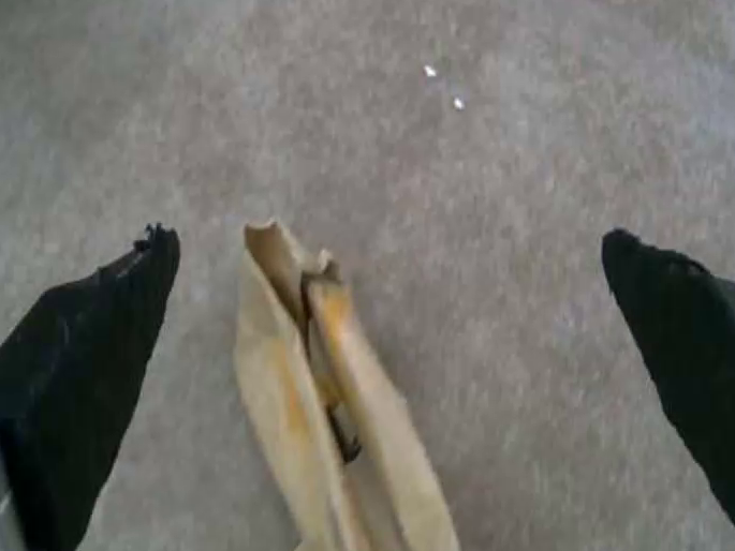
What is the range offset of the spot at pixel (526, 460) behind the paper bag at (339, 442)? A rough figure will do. 38 millimetres.
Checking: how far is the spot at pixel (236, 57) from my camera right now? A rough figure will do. 387 millimetres.
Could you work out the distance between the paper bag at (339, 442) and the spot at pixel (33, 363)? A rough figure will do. 177 millimetres.
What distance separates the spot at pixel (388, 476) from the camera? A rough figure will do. 228 millimetres.
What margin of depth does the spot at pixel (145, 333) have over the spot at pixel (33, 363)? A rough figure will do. 28 millimetres.
